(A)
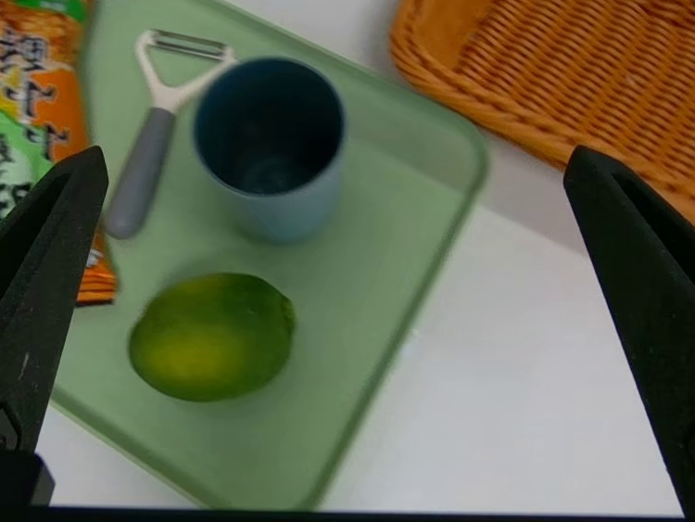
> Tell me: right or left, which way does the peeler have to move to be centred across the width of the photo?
Right.
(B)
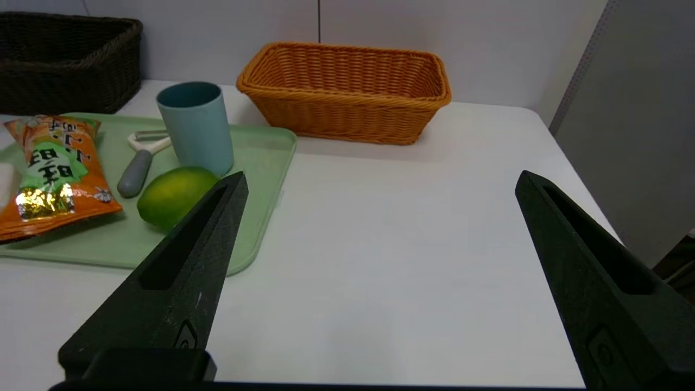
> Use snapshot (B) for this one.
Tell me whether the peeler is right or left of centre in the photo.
Left.
